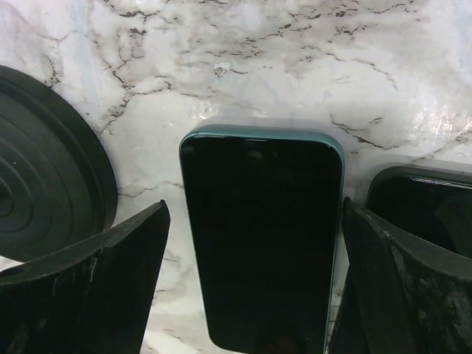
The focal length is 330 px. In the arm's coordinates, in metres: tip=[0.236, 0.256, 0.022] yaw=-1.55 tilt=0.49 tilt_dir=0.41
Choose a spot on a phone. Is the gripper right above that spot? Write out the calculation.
Phone: pixel (263, 186)
Spot straight below the gripper: (255, 210)
Offset right in the picture: about 0.004 m
Offset up in the picture: about 0.014 m
Picture right, in the arm's axes = (cos(yaw), sin(yaw)) = (cos(-1.55), sin(-1.55)) = (0.021, -1.000)
Picture up, in the arm's axes = (-sin(yaw), cos(yaw)) = (1.000, 0.021)
Move = offset right * picture right + offset up * picture up = 0.004 * (0.021, -1.000) + 0.014 * (1.000, 0.021) = (0.014, -0.004) m
Goal = tip + move = (0.236, 0.256) + (0.014, -0.004) = (0.250, 0.252) m
Length of the move = sqrt(0.014^2 + (-0.004)^2) = 0.015 m
Lined up (within 0.02 m)? 0.015 < 0.02, so yes
